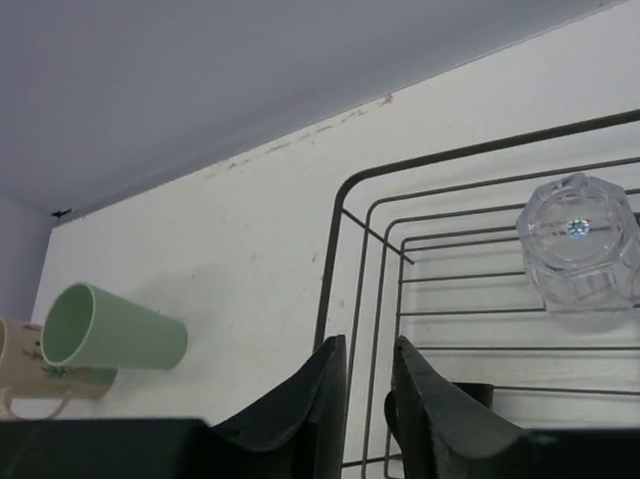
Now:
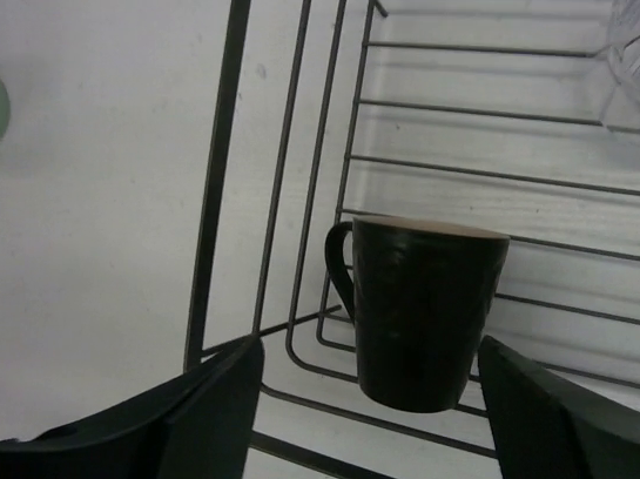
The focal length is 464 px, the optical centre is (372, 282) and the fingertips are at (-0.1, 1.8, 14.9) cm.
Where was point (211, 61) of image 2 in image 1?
[311, 302]
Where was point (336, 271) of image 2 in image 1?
[393, 424]
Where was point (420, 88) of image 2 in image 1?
[439, 302]
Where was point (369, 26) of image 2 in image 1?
[402, 271]
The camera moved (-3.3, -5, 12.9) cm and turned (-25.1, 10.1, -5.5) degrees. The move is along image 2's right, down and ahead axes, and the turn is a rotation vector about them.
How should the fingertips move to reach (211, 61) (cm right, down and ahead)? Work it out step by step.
In image 1: (311, 302)
Lens distortion: small, but there's too little parallax to triangulate reliably
Depth by eye ≈ 29.6 cm
Right of the camera ≈ -10.4 cm
Down from the camera ≈ -14.2 cm
Offset = (right, down, depth) − fingertips = (-10.4, -14.2, 29.6) − (-0.1, 1.8, 14.9) = (-10.3, -16.0, 14.7) cm
Is that point where the fingertips would close? no
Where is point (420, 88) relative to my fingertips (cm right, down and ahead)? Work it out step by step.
In image 1: (439, 302)
Lens distortion: small
With the camera's turn undone = (439, 302) rotated by (25.1, -10.1, 5.5) degrees = (366, 92)
Shift in x = 366 − 420 = -54 px
Pixels from centre = 366 − 372 = -6 px
Depth = (focal length × move right − pixels from centre × move ahead) / shift = (464 × (-3.3) − (-6) × 12.9) / (-54) = (-1531.2 − (-77.4)) / (-54) = -1453.8 / (-54) = 26.9 cm
Right of the camera = (x − centre x) × depth / focal length = (420 − 372) × 26.9 / 464 = 2.8 cm
Down from the camera = (y − centre y) × depth / focal length = (88 − 282) × 26.9 / 464 = -11.2 cm
Offset = (right, down, depth) − fingertips = (2.8, -11.2, 26.9) − (-0.1, 1.8, 14.9) = (2.9, -13.0, 12.0) cm
Is that point where the fingertips would close? no
